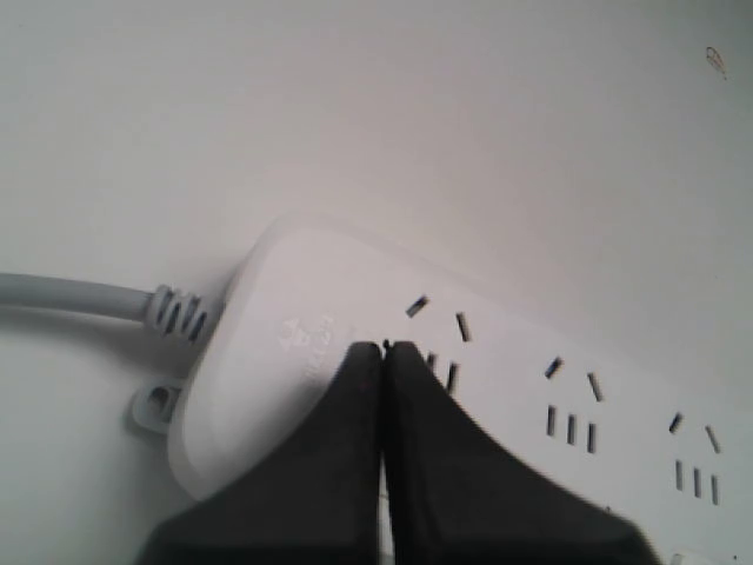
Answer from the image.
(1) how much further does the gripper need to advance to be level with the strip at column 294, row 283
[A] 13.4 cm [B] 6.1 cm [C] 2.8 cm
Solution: [C] 2.8 cm
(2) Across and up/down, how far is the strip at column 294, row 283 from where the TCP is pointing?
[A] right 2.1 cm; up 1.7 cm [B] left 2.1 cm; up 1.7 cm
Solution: [B] left 2.1 cm; up 1.7 cm
